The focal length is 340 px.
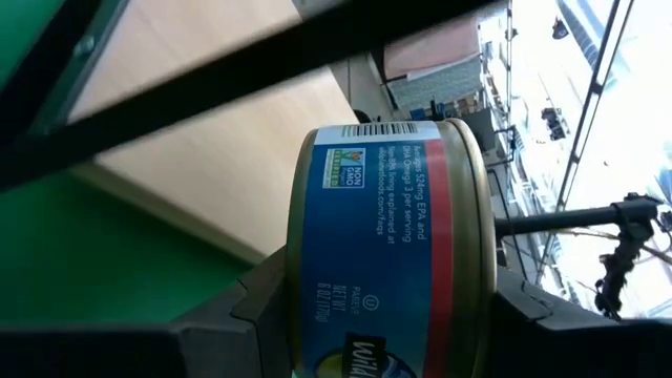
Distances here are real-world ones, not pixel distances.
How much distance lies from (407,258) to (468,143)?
0.03 metres

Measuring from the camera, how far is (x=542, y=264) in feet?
11.77

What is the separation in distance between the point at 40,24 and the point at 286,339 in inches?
5.74

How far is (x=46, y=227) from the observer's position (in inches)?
4.48

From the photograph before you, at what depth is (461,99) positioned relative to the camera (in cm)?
534.4

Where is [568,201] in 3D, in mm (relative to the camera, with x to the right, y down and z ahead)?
(2657, 102, 3903)

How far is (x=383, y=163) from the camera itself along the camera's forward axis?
0.264 feet

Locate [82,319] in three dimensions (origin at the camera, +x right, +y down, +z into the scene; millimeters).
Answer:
(-90, 45, 118)

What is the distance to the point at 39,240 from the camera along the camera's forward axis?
4.37 inches

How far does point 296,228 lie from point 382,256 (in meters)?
0.02

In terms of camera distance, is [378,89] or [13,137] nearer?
[13,137]

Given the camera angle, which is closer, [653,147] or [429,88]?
[653,147]

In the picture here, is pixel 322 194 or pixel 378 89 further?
pixel 378 89

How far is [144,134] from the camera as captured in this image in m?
0.07

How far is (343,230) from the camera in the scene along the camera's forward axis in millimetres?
74

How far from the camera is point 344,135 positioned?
90 millimetres

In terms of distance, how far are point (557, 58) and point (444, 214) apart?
4.76m

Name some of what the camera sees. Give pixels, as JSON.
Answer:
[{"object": "red band", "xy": [439, 252]}]
